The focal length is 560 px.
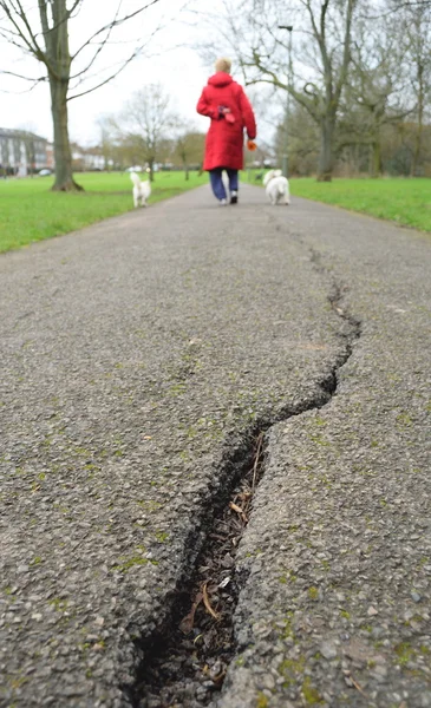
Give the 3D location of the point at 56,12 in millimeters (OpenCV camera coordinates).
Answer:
(-3909, -8383, 13656)

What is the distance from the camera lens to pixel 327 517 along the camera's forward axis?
1.30 meters

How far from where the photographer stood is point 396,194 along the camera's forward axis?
1554cm

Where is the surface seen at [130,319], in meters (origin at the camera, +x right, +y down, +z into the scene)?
(-0.47, -0.19, 3.06)

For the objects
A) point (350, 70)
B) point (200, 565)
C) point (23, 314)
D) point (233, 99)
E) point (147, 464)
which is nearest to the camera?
point (200, 565)

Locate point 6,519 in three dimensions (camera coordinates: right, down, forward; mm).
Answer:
(-489, 388, 1304)

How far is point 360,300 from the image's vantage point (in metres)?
3.43

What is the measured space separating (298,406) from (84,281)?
2.63 m

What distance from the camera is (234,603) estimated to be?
1103mm

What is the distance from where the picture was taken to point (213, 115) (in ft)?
33.9

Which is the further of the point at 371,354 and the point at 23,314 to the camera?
the point at 23,314

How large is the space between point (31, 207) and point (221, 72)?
16.9 ft

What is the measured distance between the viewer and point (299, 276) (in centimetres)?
418

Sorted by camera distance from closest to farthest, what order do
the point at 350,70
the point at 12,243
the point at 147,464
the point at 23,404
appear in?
1. the point at 147,464
2. the point at 23,404
3. the point at 12,243
4. the point at 350,70

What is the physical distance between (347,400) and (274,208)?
10072 millimetres

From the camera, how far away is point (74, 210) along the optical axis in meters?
11.2

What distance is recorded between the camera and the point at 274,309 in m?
3.23

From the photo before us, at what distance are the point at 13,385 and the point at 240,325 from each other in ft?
4.04

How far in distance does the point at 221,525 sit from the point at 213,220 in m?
7.68

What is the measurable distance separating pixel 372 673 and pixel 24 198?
17520 mm

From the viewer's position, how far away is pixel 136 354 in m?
2.49

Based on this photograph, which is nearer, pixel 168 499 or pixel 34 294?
pixel 168 499

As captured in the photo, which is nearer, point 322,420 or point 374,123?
point 322,420
